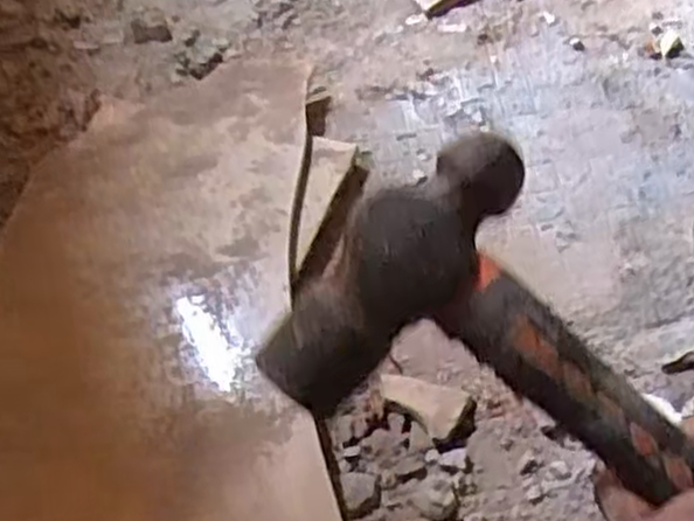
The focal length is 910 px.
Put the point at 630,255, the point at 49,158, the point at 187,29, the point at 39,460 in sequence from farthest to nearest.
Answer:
the point at 187,29 → the point at 49,158 → the point at 630,255 → the point at 39,460

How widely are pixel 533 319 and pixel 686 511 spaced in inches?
3.17

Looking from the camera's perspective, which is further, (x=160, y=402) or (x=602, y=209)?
(x=602, y=209)

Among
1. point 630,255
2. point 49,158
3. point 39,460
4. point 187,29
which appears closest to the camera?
point 39,460

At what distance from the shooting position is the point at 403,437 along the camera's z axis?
552 mm

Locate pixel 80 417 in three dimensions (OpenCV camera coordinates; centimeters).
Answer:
(-15.7, 9.4, 56.7)

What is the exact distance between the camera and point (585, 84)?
70.8 centimetres

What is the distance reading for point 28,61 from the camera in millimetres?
777

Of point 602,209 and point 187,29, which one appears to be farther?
point 187,29

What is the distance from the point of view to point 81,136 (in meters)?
0.712

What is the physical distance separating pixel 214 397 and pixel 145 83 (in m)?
0.326

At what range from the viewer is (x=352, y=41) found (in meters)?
0.790

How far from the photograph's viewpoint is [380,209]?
12.62 inches

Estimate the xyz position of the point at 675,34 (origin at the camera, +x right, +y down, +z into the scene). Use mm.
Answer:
(272, -187, 725)

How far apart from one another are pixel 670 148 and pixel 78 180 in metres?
0.431

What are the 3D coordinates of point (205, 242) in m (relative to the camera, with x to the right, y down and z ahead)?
(-0.095, -0.012, 0.641)

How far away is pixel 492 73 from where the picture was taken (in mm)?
727

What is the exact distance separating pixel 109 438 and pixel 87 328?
3.09 inches

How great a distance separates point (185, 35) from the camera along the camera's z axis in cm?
79.9

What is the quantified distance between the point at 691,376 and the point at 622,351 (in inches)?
1.84

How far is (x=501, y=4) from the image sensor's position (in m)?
0.767

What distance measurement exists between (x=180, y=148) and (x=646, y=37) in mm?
385

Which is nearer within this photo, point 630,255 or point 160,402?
point 160,402
